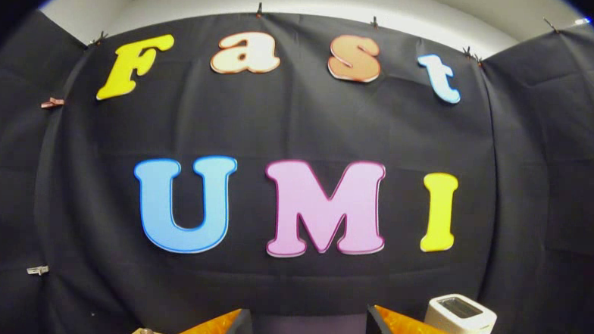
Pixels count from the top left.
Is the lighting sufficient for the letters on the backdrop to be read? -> Yes, the scene is lit well enough for all of the letters to be read clearly.
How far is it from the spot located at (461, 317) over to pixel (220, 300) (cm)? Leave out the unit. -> 70.5
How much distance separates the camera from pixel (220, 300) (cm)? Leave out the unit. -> 63.5
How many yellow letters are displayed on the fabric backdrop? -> Two letters
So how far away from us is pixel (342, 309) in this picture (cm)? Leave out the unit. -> 66.0
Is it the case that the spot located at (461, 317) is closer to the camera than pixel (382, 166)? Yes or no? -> Yes
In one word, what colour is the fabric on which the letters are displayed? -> Black
